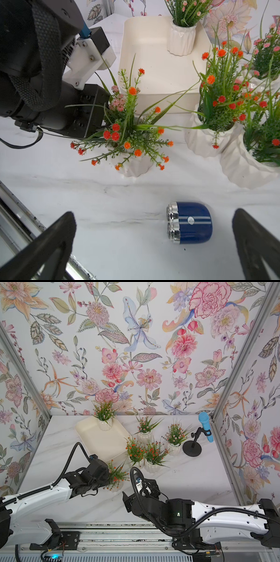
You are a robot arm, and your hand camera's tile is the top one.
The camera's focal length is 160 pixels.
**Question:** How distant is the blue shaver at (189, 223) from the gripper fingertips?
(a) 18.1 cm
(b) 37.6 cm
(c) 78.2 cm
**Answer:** (a)

